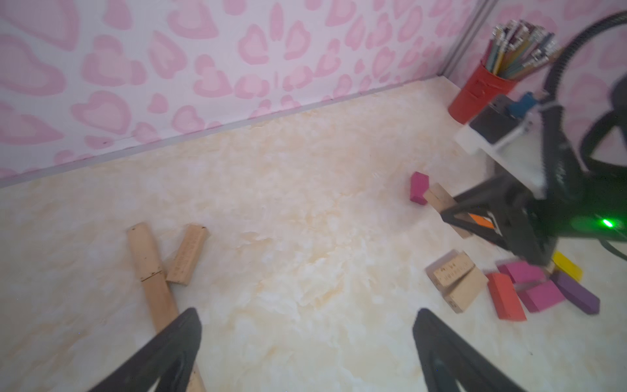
[request] The red block at (508,306) would fall on which page of a book spread, left or right, if the image is printed as-is?
[reply] right
[request] With respect to the magenta block at (523,272), does a rightward slide of the gripper in the camera image move it toward it or away from it?
[reply] toward it
